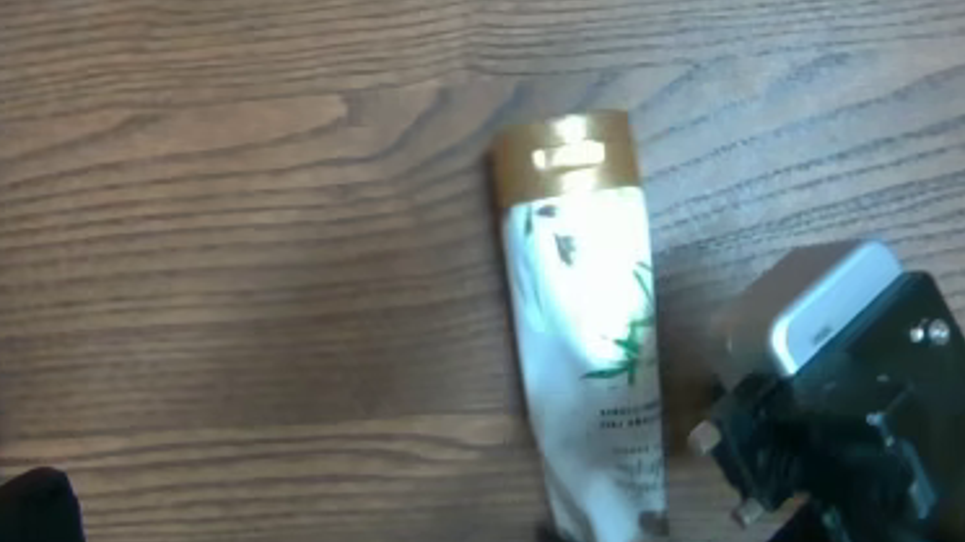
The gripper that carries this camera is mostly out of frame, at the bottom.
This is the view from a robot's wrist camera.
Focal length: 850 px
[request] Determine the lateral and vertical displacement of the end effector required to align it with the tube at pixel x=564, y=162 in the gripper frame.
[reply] right by 18 mm / down by 30 mm
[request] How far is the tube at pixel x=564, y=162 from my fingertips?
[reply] 184 mm
